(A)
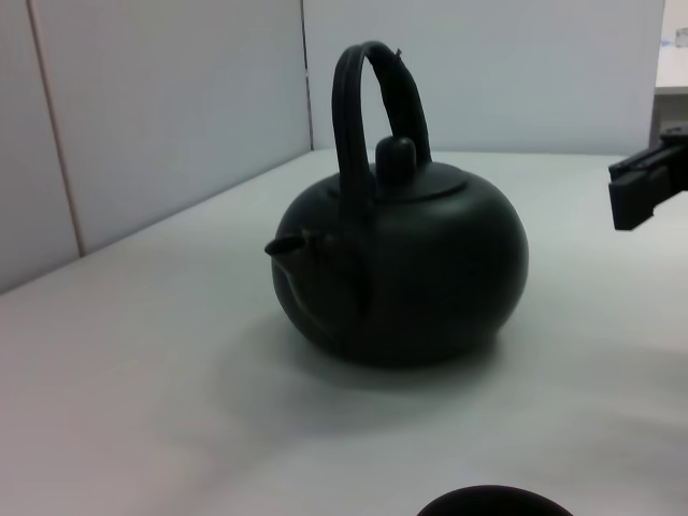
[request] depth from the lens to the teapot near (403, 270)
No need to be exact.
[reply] Around 0.29 m.
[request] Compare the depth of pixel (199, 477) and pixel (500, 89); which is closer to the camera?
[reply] The closer one is pixel (199, 477).
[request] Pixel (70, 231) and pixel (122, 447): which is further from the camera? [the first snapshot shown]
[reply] Pixel (70, 231).
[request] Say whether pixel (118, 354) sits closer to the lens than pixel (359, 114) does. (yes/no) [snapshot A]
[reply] no
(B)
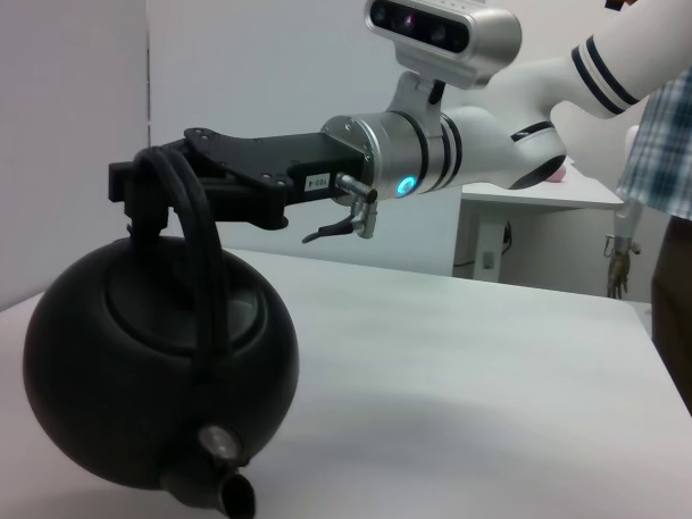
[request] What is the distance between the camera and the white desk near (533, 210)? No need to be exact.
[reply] About 1.69 m.
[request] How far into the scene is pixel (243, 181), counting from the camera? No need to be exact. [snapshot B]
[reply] Roughly 0.33 m.
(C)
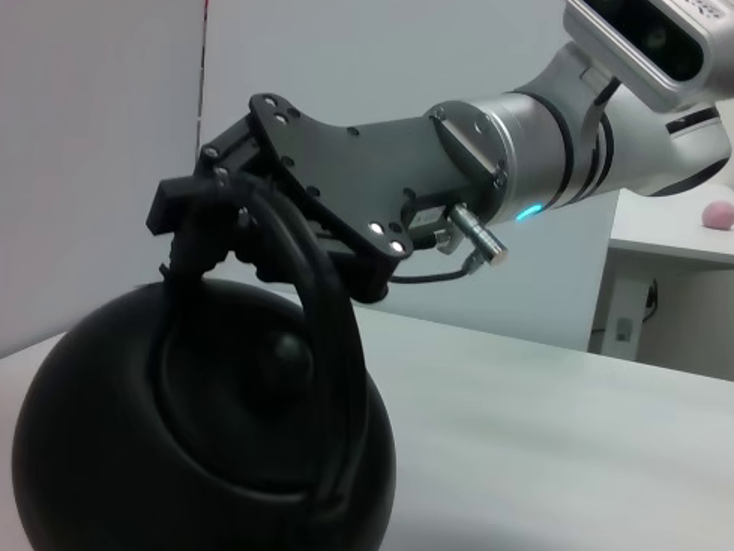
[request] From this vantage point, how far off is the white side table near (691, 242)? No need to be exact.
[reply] The depth is 1.66 m.
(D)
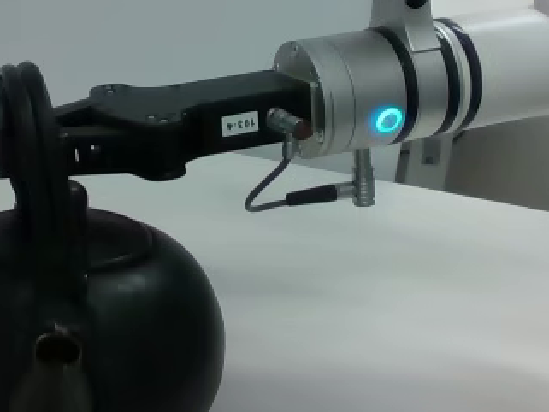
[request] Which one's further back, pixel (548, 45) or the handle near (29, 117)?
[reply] Pixel (548, 45) is farther.
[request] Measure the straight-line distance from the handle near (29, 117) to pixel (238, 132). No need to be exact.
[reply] It's about 0.11 m.
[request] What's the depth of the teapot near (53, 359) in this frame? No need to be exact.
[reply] Roughly 0.35 m from the viewpoint.
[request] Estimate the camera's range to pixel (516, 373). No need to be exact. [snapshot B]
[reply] Somewhere near 0.58 m.
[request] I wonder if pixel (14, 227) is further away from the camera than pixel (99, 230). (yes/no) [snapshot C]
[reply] no
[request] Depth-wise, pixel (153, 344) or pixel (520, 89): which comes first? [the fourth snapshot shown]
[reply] Should be pixel (153, 344).
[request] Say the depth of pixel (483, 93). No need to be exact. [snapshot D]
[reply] Around 0.47 m.
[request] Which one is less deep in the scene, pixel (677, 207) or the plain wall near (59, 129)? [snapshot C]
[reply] I'd say the plain wall near (59, 129).
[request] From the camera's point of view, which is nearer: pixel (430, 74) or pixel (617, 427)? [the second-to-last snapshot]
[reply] It looks like pixel (617, 427) is nearer.
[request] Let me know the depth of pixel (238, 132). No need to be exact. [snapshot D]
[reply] Depth: 0.44 m.
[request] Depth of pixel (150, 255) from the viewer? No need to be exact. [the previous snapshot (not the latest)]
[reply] Pixel (150, 255) sits about 0.83 m away.
